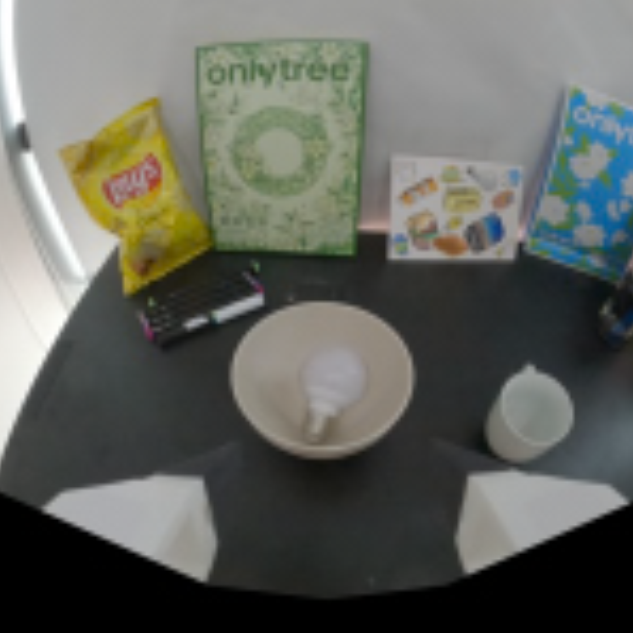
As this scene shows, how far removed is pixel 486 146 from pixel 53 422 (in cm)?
64.8

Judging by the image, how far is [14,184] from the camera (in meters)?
0.454

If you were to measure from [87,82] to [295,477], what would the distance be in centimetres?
57.0

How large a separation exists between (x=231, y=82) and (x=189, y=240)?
8.65 inches

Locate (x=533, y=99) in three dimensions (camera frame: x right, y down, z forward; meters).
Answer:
(0.289, -0.278, 0.367)

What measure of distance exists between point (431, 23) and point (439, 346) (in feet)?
1.260

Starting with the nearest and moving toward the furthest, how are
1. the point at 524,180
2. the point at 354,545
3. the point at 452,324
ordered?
the point at 354,545, the point at 452,324, the point at 524,180

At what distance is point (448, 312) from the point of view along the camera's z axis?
17.47 inches

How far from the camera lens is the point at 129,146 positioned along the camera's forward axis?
0.397 meters

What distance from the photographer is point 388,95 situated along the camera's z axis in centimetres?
39.4

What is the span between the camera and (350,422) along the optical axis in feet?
1.121

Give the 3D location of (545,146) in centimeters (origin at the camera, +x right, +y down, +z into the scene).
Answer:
(33.2, -23.4, 41.8)

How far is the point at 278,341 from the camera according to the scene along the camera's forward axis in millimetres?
354

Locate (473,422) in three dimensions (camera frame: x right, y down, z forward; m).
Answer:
(0.155, 0.111, 0.339)

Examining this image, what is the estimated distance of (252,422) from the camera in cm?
27.5

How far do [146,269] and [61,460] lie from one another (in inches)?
11.00

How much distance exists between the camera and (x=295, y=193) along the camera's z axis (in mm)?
458

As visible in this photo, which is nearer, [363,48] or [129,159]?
[363,48]

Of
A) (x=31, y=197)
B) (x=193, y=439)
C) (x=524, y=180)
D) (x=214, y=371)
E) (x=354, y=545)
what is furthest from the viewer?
(x=31, y=197)

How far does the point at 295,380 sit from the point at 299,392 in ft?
0.045

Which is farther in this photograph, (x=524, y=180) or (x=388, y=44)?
(x=524, y=180)

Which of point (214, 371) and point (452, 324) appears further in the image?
point (452, 324)

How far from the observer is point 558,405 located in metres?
0.280
